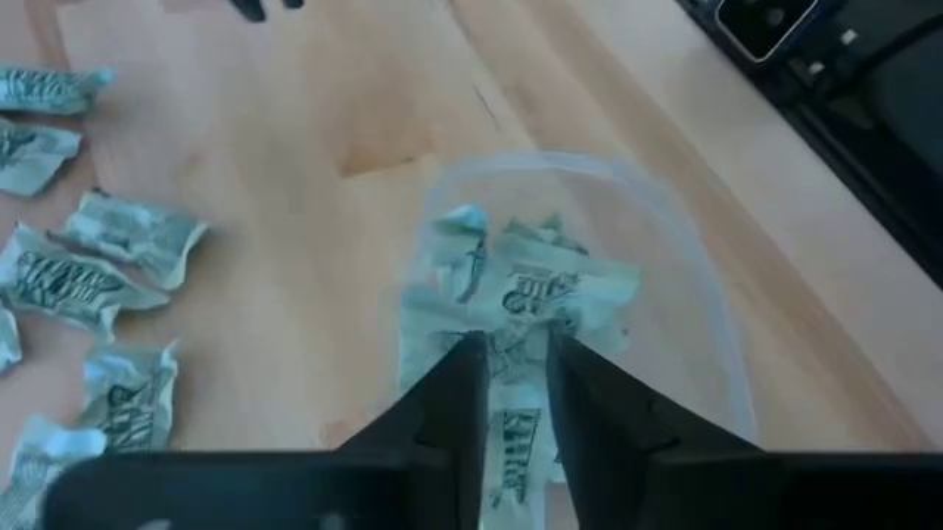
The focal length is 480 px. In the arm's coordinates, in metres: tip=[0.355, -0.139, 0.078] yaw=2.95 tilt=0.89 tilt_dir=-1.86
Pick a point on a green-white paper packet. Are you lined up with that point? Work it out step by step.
Green-white paper packet: pixel (64, 284)
Spot straight below the gripper: (481, 421)
Gap right in the image ≈ -0.146 m
Gap up in the image ≈ 0.037 m
Image right, in the arm's axes = (cos(yaw), sin(yaw)) = (cos(2.95), sin(2.95)) = (-0.982, 0.190)
Image up, in the arm's axes = (-sin(yaw), cos(yaw)) = (-0.190, -0.982)
Move = gap right × image right + gap up × image up = -0.146 × (-0.982, 0.190) + 0.037 × (-0.190, -0.982) = (0.136, -0.064) m
New position = tip + move = (0.355, -0.139) + (0.136, -0.064) = (0.491, -0.203) m
Length of the move = √(0.136² + (-0.064)²) = 0.150 m
Lined up (within 0.02 m)? 0.150 ≥ 0.02, so no
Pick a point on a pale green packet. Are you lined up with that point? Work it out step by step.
Pale green packet: pixel (37, 147)
Spot straight below the gripper: (481, 421)
Gap right in the image ≈ -0.177 m
Gap up in the image ≈ 0.095 m
Image right, in the arm's axes = (cos(yaw), sin(yaw)) = (cos(2.95), sin(2.95)) = (-0.982, 0.190)
Image up, in the arm's axes = (-sin(yaw), cos(yaw)) = (-0.190, -0.982)
Move = gap right × image right + gap up × image up = -0.177 × (-0.982, 0.190) + 0.095 × (-0.190, -0.982) = (0.156, -0.127) m
New position = tip + move = (0.355, -0.139) + (0.156, -0.127) = (0.511, -0.266) m
Length of the move = √(0.156² + (-0.127)²) = 0.201 m
Lined up (within 0.02 m)? 0.201 ≥ 0.02, so no
